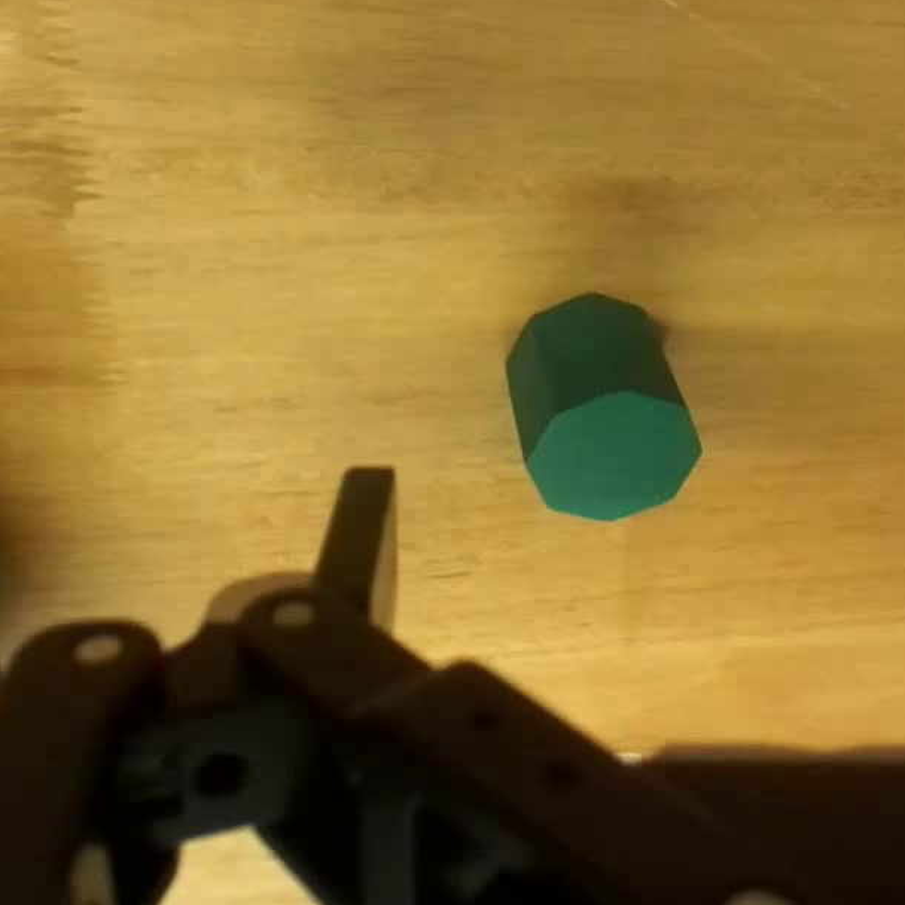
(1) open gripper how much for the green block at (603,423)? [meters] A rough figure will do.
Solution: 0.04 m or so.
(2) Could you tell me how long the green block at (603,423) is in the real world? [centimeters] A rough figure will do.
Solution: Probably 5 cm.
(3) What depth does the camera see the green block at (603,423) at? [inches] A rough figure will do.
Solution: That's 9 in.
